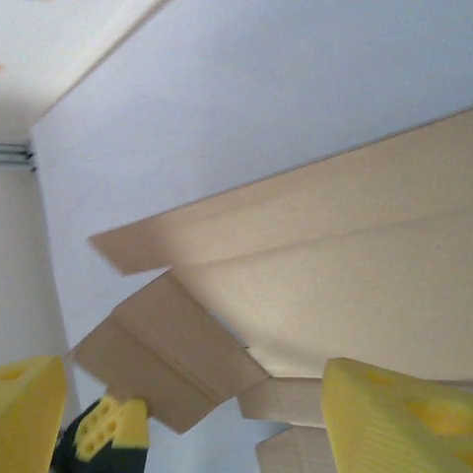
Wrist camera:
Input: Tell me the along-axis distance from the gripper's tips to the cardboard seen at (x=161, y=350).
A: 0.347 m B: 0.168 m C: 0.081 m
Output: B
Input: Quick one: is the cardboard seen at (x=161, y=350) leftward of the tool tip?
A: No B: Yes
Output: B
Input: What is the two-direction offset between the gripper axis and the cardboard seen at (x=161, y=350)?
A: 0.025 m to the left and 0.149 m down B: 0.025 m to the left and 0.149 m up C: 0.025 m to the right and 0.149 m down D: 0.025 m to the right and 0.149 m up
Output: A
